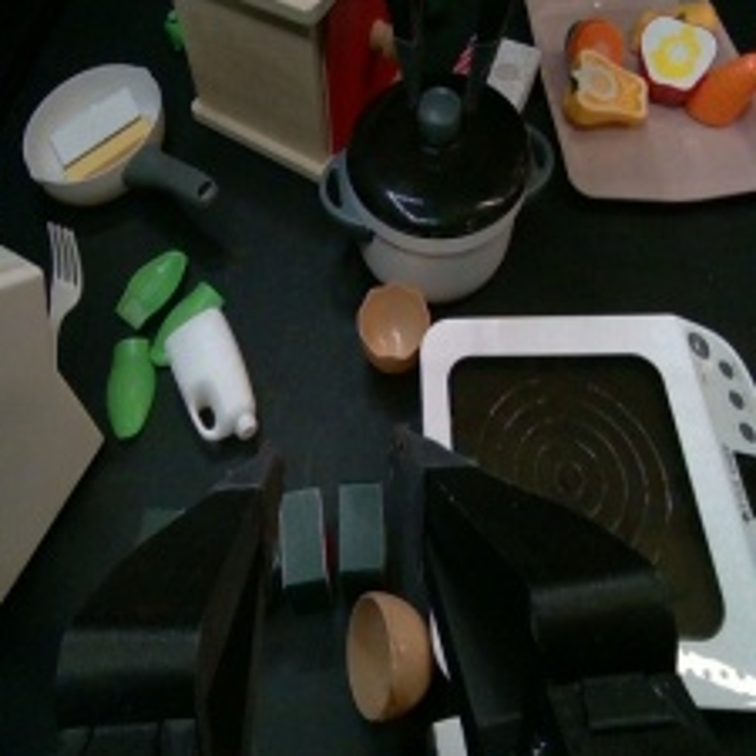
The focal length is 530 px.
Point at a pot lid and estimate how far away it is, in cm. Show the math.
Position in the image: (435, 169)
Opposite edges: (347, 174), (526, 144)
Span in the image = √((526 − 347)² + (174 − 144)²) = 181 px
Actual span ≈ 10.1 cm
Depth = focal length × actual span / span in the image = 530 × 10.1 / 181 = 29.6 cm
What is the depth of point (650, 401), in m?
0.263
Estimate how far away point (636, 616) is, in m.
0.072
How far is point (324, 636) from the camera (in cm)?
26.1
